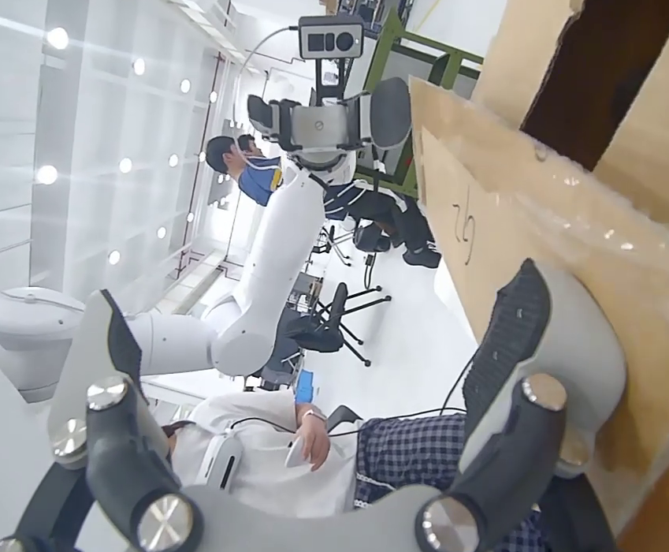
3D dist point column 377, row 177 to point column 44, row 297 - 67.0 in
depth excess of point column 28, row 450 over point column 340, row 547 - 9.3 in
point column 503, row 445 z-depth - 2.8 in
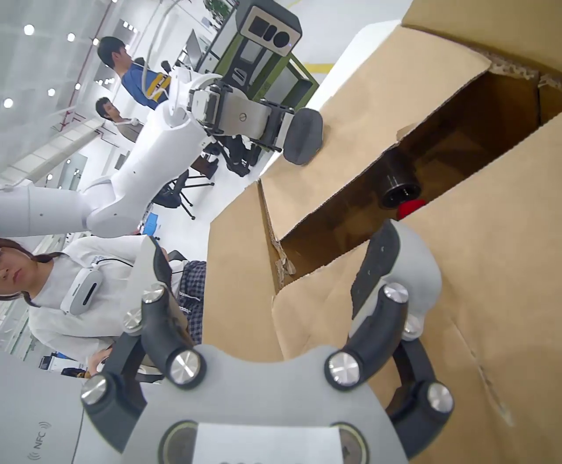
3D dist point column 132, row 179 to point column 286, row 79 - 66.4 in
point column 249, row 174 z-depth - 85.6 in
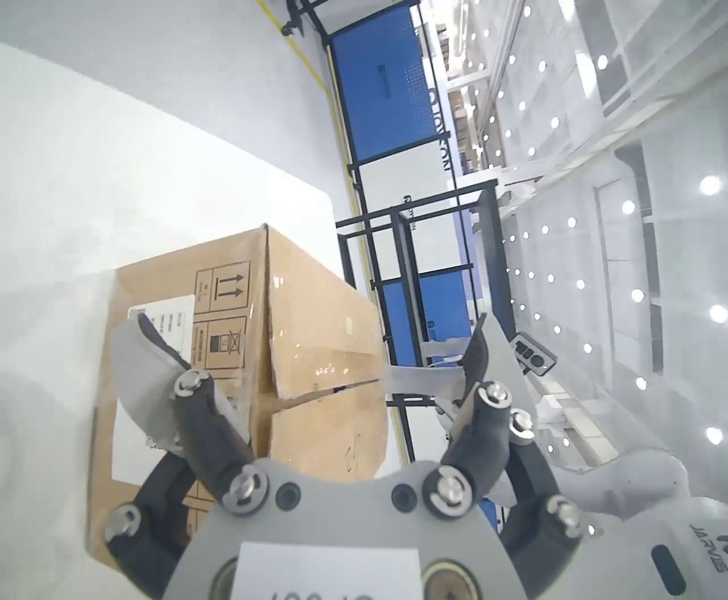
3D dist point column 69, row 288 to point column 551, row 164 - 225.1 in
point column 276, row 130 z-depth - 69.9 in
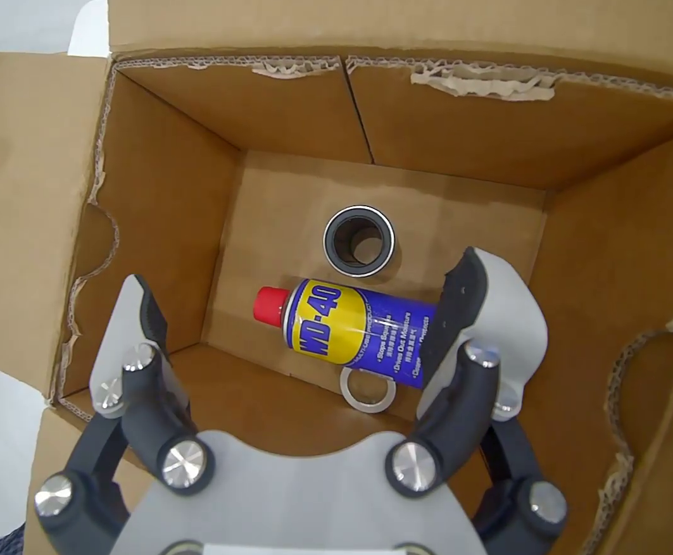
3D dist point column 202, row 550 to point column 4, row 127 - 10.9 in
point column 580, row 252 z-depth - 7.6 in
